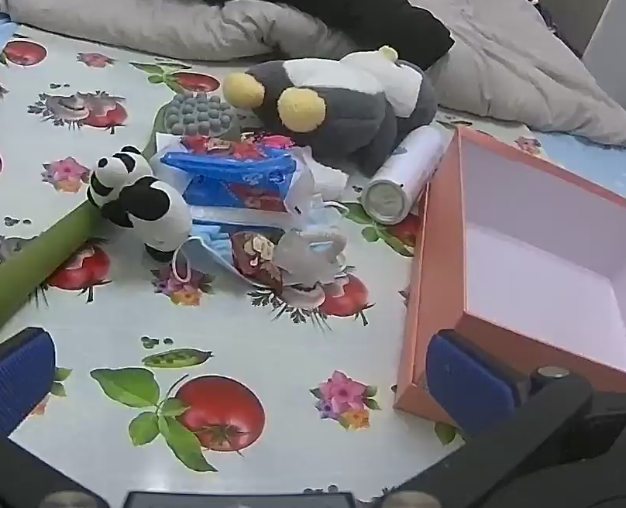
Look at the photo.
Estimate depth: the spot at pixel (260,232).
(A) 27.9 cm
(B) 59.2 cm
B

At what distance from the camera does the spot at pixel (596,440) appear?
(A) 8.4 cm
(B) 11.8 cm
A

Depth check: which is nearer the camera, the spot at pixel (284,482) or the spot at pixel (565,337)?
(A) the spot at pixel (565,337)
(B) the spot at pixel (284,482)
B

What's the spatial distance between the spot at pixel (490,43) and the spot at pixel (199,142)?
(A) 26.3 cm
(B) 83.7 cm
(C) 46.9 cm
B

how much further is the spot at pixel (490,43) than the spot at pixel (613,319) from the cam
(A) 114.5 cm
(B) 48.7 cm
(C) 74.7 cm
B

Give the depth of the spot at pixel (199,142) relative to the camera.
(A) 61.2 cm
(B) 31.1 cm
A

